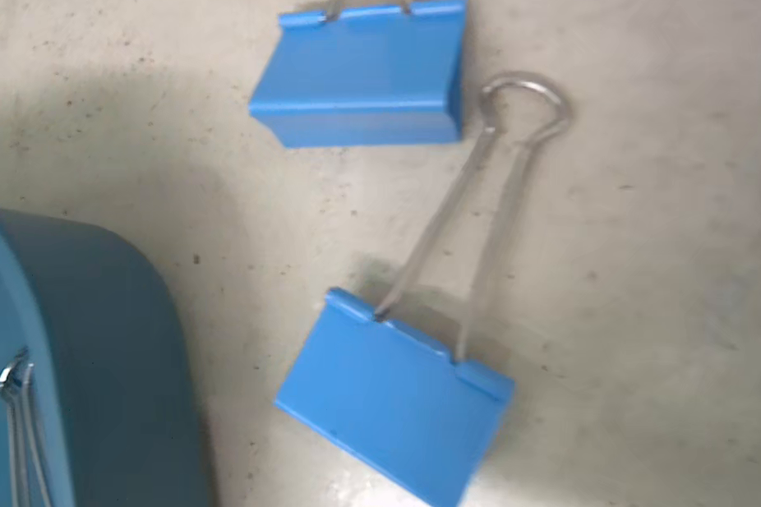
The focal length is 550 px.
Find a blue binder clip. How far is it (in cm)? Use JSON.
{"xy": [394, 394], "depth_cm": 13.5}
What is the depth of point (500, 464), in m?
0.146
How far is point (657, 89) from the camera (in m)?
0.129
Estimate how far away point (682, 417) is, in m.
0.130
